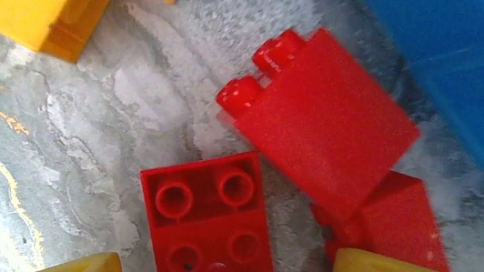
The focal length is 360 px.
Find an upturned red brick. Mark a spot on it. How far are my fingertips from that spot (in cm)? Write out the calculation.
Where the fingertips would meet: at (229, 267), depth ~ 9.3 cm
Upturned red brick: at (215, 265), depth ~ 9.4 cm
Forward = object depth - fingertip depth = 9.4 - 9.3 = 0.1 cm
Right of the fingertips ~ -0.4 cm
Down from the fingertips ~ 0.0 cm
Distance = sqrt(forward**2 + right**2 + down**2) = sqrt(0.1**2 + (-0.4)**2 + 0.0**2) = 0.4 cm
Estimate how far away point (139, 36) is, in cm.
10.6
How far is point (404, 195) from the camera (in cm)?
9.2
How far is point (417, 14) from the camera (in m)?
0.086
